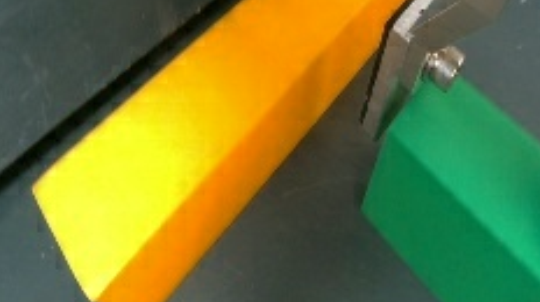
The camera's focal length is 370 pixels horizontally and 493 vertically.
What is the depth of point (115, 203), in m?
0.11
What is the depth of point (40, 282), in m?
0.13
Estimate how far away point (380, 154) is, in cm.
11.9
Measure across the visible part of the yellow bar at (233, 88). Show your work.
True size ~ 5.4 cm
Edges: (186, 49), (297, 141)
Size in pixels = sqrt((297 - 186)**2 + (141 - 49)**2) = 144 px
